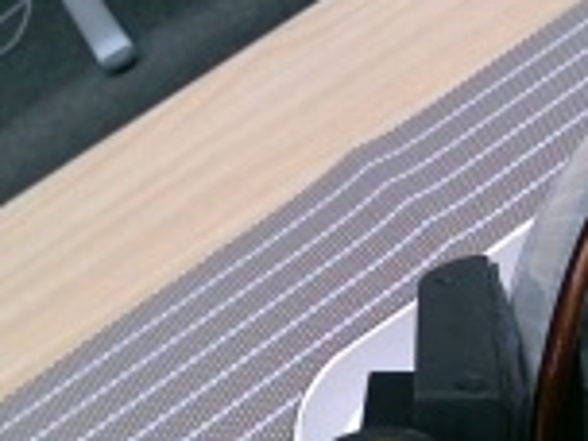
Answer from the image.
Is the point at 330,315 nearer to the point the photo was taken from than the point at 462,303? No.
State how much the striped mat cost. Can't tell from the photo.
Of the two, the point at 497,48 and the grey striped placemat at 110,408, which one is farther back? The point at 497,48 is more distant.
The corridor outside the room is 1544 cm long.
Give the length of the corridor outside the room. The corridor is 1544 cm long.
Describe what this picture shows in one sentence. A grey striped placemat lies on a light wooden surface with part of a white object on it, a black gripper part at the lower right, and a dark floor beyond the edge.
